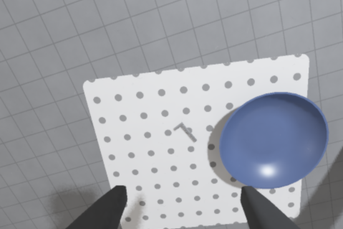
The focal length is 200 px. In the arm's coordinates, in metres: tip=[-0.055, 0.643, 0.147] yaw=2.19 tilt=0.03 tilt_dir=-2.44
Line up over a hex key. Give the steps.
Hex key: at (186, 130)
Spot straight below the gripper: (184, 94)
Offset right in the image ~ 0.003 m
Offset up in the image ~ -0.065 m
Image right, in the arm's axes = (cos(yaw), sin(yaw)) = (cos(2.19), sin(2.19)) = (-0.580, 0.814)
Image up, in the arm's axes = (-sin(yaw), cos(yaw)) = (-0.814, -0.580)
Move = offset right * image right + offset up * image up = 0.003 * (-0.580, 0.814) + (-0.065) * (-0.814, -0.580) = (0.051, 0.040) m
New position = tip + move = (-0.055, 0.643) + (0.051, 0.040) = (-0.004, 0.683) m
Length of the move = sqrt(0.051**2 + 0.040**2) = 0.065 m
Lined up before moving (within 0.02 m)? 0.065 >= 0.02, so no
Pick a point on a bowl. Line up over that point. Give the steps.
Bowl: at (273, 140)
Spot straight below the gripper: (184, 94)
Offset right in the image ~ 0.160 m
Offset up in the image ~ -0.084 m
Image right, in the arm's axes = (cos(yaw), sin(yaw)) = (cos(2.19), sin(2.19)) = (-0.580, 0.814)
Image up, in the arm's axes = (-sin(yaw), cos(yaw)) = (-0.814, -0.580)
Move = offset right * image right + offset up * image up = 0.160 * (-0.580, 0.814) + (-0.084) * (-0.814, -0.580) = (-0.024, 0.179) m
New position = tip + move = (-0.055, 0.643) + (-0.024, 0.179) = (-0.079, 0.822) m
Length of the move = sqrt((-0.024)**2 + 0.179**2) = 0.181 m
Lined up before moving (within 0.02 m)? 0.181 >= 0.02, so no
